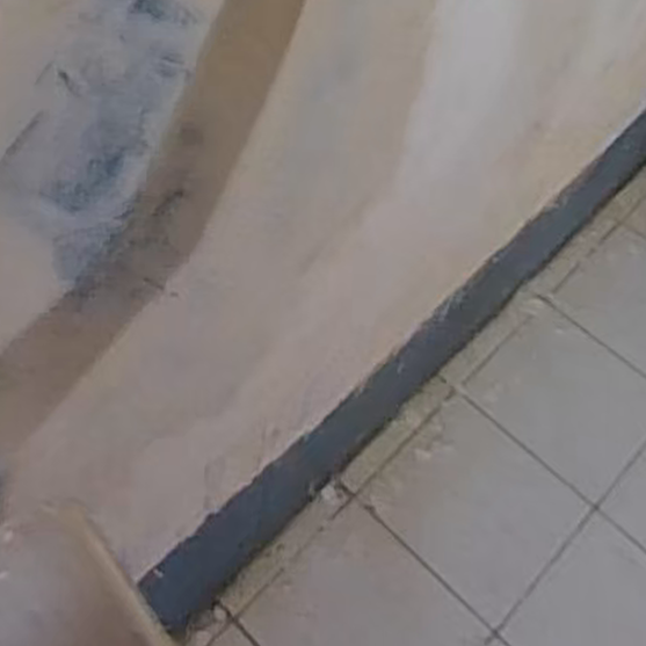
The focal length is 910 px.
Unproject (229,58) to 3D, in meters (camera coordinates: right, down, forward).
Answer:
(-0.050, -0.144, 0.475)

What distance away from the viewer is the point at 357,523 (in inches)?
69.41

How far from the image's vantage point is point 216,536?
5.398ft

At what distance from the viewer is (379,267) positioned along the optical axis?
1.022 metres

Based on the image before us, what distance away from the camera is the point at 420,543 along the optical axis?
1.789 m

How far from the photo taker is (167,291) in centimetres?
61.9

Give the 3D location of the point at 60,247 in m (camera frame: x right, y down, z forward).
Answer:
(-0.141, -0.040, 0.473)

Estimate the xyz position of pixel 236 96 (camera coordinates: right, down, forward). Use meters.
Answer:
(-0.050, -0.131, 0.508)

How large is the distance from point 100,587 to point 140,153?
0.266 metres

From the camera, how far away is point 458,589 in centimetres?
178.0

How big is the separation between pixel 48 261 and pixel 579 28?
0.723 meters

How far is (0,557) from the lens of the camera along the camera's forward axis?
0.553m

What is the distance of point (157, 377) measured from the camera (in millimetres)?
720

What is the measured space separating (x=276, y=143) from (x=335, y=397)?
743 millimetres

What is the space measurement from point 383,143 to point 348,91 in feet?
0.477

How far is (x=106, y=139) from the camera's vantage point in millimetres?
437
